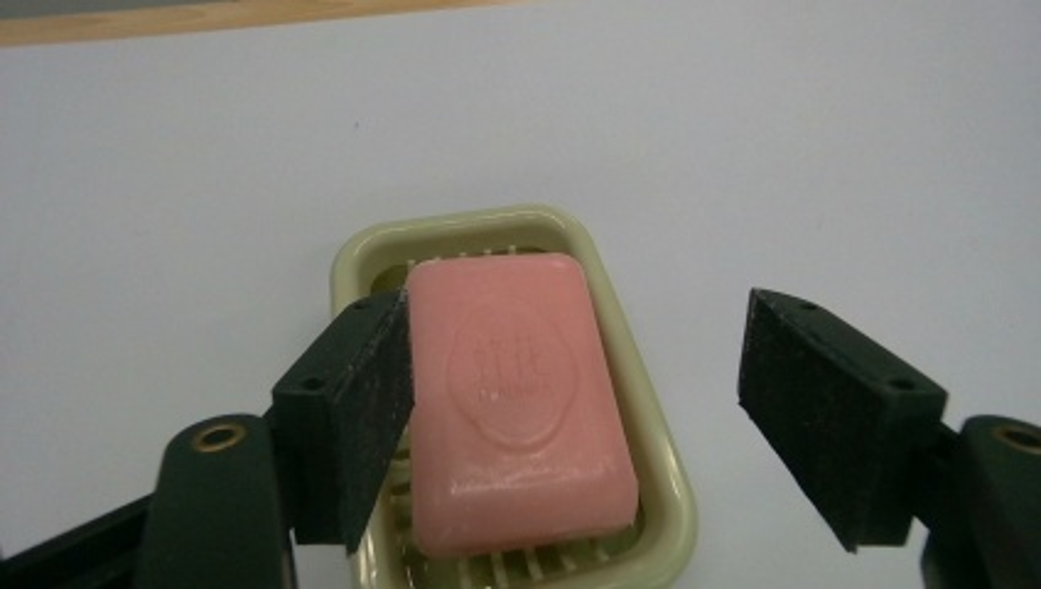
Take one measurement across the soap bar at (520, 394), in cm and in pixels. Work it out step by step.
Real span ≈ 7.7 cm
Edges: (514, 257), (527, 546)
Span in pixels = √((527 - 514)² + (546 - 257)²) = 289 px
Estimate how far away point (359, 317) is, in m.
0.088
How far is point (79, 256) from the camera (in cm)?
19.8
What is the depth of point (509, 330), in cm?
14.3
